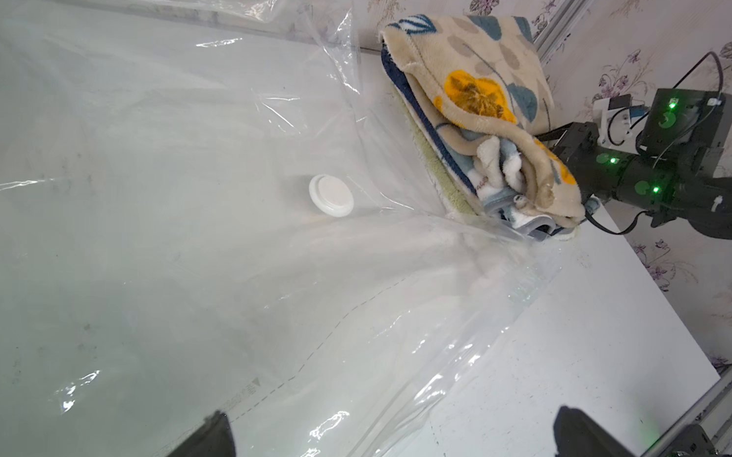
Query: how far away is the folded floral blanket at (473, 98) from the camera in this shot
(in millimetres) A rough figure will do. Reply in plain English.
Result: In camera coordinates, the folded floral blanket at (473, 98) has a depth of 467 mm.
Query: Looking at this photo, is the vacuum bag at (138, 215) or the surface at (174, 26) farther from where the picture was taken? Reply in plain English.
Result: Of the vacuum bag at (138, 215) and the surface at (174, 26), the one with the larger depth is the surface at (174, 26).
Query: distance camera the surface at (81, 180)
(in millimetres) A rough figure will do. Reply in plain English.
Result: The surface at (81, 180) is at a depth of 341 mm.
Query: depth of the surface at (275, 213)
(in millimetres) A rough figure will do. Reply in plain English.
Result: The camera sees the surface at (275, 213) at a depth of 384 mm.
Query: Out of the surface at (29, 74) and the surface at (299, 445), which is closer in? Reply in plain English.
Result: Weighing the surface at (29, 74) against the surface at (299, 445) for camera distance, the nearer is the surface at (299, 445).
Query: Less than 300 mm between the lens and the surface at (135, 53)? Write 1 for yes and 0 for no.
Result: 0
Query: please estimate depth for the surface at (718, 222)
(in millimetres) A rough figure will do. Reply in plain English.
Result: The depth of the surface at (718, 222) is 292 mm.
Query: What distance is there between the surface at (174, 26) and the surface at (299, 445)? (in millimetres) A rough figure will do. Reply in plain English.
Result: The actual distance between the surface at (174, 26) and the surface at (299, 445) is close to 514 mm.
